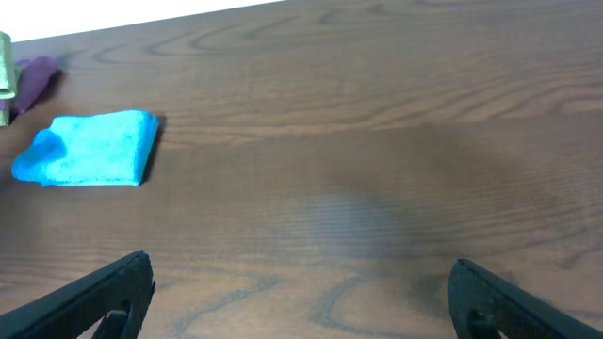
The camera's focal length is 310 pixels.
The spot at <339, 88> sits 17.0 in from the camera.
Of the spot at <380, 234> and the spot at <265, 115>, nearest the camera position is the spot at <380, 234>.
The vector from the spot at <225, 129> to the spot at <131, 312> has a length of 14.0 in.
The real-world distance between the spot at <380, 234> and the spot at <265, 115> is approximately 8.8 in.
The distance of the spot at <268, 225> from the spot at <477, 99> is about 11.9 in.
